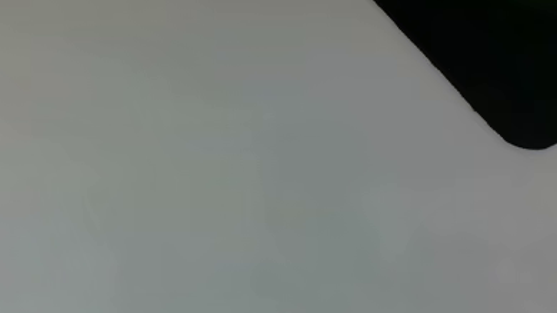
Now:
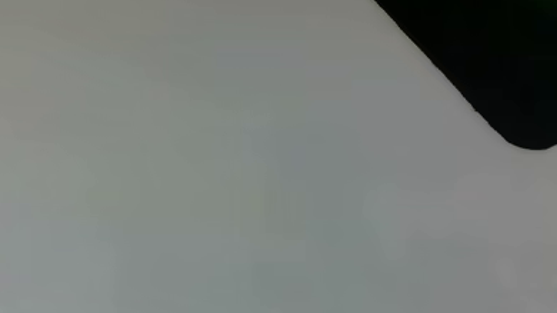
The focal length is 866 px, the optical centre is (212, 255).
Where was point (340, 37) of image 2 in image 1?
[339, 37]
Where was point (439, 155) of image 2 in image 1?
[438, 154]
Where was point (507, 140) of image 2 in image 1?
[506, 140]
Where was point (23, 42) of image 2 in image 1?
[22, 41]
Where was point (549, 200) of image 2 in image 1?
[547, 200]
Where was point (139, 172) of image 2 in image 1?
[138, 171]
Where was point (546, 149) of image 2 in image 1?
[544, 149]
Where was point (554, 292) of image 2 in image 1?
[553, 292]
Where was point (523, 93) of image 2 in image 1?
[522, 93]
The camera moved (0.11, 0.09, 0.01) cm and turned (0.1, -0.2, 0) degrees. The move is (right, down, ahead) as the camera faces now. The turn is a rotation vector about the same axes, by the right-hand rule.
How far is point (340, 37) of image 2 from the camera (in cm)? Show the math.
Match in image 1: (339, 37)
Lens distortion: small
Corrected for the turn = (339, 37) rotated by (-0.1, 0.2, 0) degrees = (342, 38)
Parallax in x = 342 − 340 = 2 px, too small to triangulate
Depth by eye ≈ 49.1 cm
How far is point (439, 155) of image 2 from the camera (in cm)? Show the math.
Match in image 1: (438, 154)
Lens distortion: small
Corrected for the turn = (438, 154) rotated by (-0.1, 0.2, 0) degrees = (441, 155)
Parallax in x = 441 − 439 = 2 px, too small to triangulate
Depth by eye ≈ 44.3 cm
